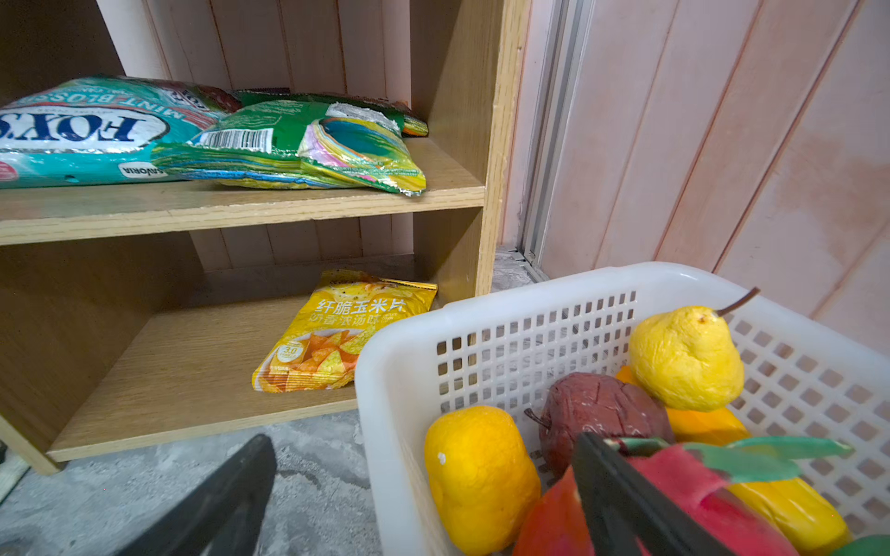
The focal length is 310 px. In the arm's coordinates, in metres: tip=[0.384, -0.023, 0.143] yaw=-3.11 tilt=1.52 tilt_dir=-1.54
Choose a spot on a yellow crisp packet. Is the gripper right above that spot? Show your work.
Yellow crisp packet: at (357, 302)
Where the gripper would land: (421, 504)
Gap right in the image ≈ -0.063 m
Gap up in the image ≈ 0.194 m
Image right, in the arm's axes = (cos(yaw), sin(yaw)) = (cos(-3.11), sin(-3.11)) = (-1.000, -0.032)
Image up, in the arm's axes = (-sin(yaw), cos(yaw)) = (0.032, -1.000)
Move = gap right × image right + gap up × image up = -0.063 × (-1.000, -0.032) + 0.194 × (0.032, -1.000) = (0.069, -0.192) m
New position = tip + move = (0.384, -0.023) + (0.069, -0.192) = (0.453, -0.215) m
Length of the move = √(0.069² + (-0.192)²) = 0.204 m
Lined up (within 0.02 m)? 0.204 ≥ 0.02, so no
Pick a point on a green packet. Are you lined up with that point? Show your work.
Green packet: at (285, 143)
Where the gripper would land: (421, 504)
Gap right in the image ≈ -0.068 m
Gap up in the image ≈ 0.117 m
Image right, in the arm's axes = (cos(yaw), sin(yaw)) = (cos(-3.11), sin(-3.11)) = (-1.000, -0.032)
Image up, in the arm's axes = (-sin(yaw), cos(yaw)) = (0.032, -1.000)
Move = gap right × image right + gap up × image up = -0.068 × (-1.000, -0.032) + 0.117 × (0.032, -1.000) = (0.072, -0.115) m
New position = tip + move = (0.384, -0.023) + (0.072, -0.115) = (0.456, -0.138) m
Length of the move = √(0.072² + (-0.115)²) = 0.136 m
Lined up (within 0.02 m)? 0.136 ≥ 0.02, so no
